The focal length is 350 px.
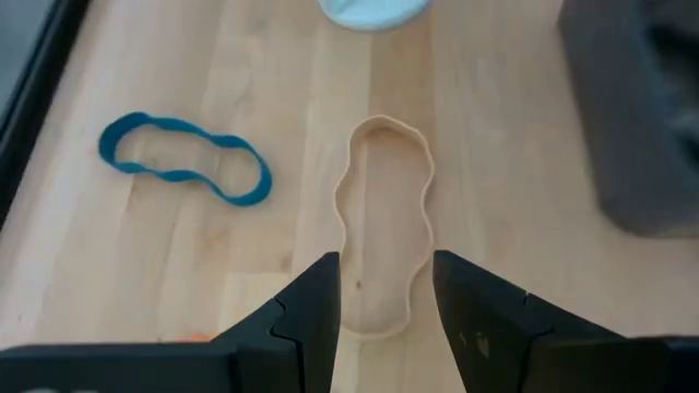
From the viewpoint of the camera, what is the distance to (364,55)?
0.921ft

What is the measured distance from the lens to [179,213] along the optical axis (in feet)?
0.849

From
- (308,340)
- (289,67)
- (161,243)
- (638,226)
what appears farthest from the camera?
(289,67)

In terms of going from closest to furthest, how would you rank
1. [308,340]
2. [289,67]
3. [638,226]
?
[308,340] → [638,226] → [289,67]

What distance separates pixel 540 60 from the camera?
0.828 ft

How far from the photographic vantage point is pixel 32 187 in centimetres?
29.2

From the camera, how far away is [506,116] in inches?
9.52

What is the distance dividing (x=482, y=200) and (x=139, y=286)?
239 mm

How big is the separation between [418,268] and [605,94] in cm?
16.0

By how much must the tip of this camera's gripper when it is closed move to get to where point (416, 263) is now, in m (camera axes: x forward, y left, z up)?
(0.108, -0.029, -0.020)

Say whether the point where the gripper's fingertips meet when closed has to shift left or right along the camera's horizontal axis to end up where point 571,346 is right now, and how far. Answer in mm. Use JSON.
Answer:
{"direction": "right", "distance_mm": 20}

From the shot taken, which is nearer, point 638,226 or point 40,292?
point 638,226

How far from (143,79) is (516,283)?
34.1 cm

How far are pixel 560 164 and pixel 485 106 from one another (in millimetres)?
63

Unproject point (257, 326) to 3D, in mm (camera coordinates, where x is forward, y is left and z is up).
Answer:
(63, 17, -23)

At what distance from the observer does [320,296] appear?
0.076 meters

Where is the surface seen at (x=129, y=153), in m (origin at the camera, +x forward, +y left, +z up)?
(0.288, 0.183, 0.038)

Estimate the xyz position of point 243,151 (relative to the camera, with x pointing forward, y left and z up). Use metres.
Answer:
(0.269, 0.083, 0.037)

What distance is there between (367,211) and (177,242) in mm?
137

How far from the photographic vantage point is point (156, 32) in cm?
33.2

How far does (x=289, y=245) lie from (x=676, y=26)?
285 millimetres

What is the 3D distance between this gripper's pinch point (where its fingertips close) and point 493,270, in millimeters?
125

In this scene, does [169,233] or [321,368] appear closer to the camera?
[321,368]

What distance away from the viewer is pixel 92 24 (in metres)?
0.353

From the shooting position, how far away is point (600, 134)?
221mm

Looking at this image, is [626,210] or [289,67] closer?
[626,210]

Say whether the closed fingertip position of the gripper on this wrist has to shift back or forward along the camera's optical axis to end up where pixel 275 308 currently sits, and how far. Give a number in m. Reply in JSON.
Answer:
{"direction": "back", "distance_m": 0.040}
